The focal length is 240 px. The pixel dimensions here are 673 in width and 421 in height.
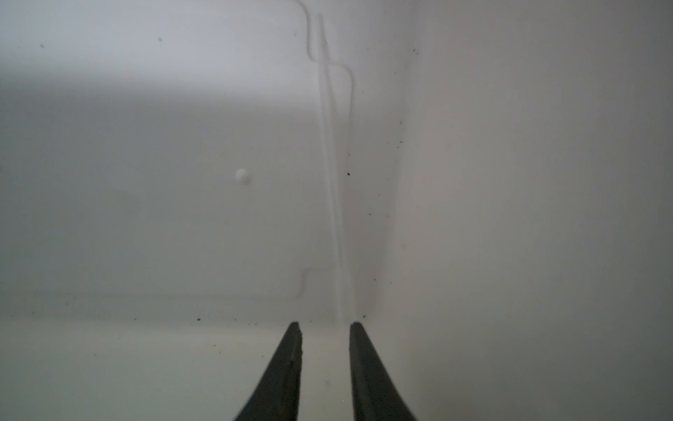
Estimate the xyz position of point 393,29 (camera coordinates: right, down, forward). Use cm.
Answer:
(2.4, -7.1, 9.8)

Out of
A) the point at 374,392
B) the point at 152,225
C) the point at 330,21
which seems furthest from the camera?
the point at 152,225

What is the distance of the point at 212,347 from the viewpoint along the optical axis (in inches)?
6.14

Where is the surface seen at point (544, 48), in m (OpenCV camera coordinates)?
(0.092, -0.067, 0.106)

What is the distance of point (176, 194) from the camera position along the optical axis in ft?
0.386

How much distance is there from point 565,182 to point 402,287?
0.336ft

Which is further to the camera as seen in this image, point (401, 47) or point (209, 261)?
point (209, 261)

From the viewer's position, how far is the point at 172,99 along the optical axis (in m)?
0.101

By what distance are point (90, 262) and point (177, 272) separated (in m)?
0.047

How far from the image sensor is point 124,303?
5.45 inches

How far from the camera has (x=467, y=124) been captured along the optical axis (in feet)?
0.377

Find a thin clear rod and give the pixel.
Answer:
(333,182)

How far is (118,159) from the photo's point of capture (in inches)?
4.31

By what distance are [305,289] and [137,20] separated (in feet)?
0.465

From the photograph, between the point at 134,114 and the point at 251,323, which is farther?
the point at 251,323

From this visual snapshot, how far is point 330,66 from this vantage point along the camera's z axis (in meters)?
0.100

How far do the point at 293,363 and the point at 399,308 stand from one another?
0.097 m

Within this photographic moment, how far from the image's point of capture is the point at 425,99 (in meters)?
0.110
